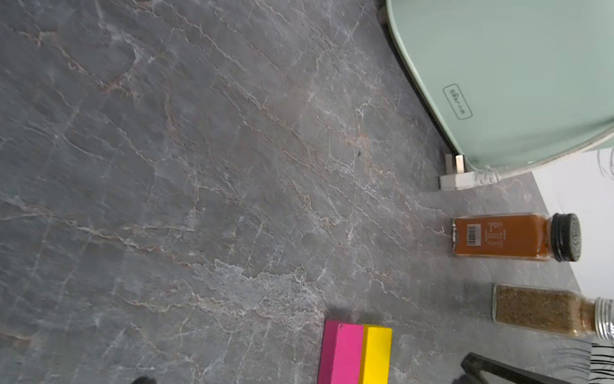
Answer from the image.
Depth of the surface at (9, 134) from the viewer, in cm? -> Roughly 13.1 centimetres.
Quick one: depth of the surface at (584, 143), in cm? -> Roughly 26.3 centimetres.
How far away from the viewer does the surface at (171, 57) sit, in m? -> Roughly 0.179 metres.
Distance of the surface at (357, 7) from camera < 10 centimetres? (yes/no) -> No.
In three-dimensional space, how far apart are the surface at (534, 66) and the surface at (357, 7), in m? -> Roughly 0.150 metres.
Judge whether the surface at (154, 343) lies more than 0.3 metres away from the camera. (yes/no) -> No.
